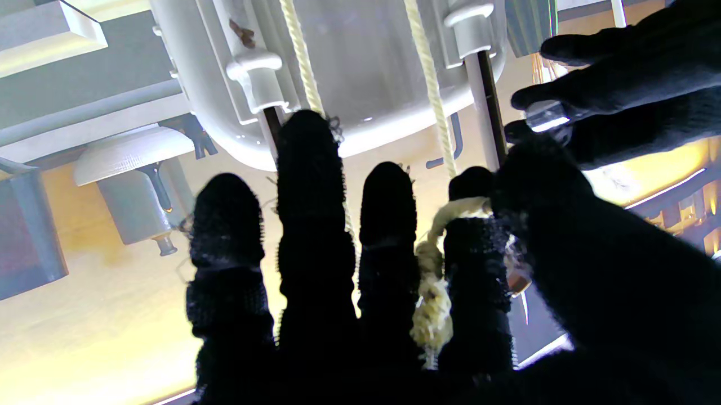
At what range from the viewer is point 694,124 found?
0.474 feet

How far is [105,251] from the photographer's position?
1.343 feet

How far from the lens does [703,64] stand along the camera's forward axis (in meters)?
0.12

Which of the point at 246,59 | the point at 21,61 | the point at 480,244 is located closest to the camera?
the point at 480,244

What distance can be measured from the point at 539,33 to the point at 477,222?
475 mm

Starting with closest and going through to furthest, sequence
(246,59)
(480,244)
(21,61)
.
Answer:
(480,244), (246,59), (21,61)

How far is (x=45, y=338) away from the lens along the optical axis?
403mm

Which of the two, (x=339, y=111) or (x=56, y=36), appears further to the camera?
(x=56, y=36)

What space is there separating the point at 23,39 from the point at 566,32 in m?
0.73

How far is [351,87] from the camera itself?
185mm

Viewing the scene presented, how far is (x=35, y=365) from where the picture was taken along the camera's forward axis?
0.40 m

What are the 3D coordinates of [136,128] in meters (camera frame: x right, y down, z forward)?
(-0.293, -0.105, 0.403)

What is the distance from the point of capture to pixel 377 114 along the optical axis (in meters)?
0.19

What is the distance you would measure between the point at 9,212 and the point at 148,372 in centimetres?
27.6

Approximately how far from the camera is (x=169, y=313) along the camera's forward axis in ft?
1.39

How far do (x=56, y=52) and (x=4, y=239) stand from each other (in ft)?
0.82

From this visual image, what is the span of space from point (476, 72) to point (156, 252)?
0.44 m

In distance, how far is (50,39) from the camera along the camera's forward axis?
0.38m

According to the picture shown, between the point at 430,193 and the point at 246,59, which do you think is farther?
the point at 430,193

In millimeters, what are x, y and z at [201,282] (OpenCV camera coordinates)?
(-47, 23, 93)

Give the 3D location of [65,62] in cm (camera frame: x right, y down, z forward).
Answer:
(-37.1, -18.5, 38.2)

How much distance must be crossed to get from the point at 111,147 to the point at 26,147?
10.0 centimetres
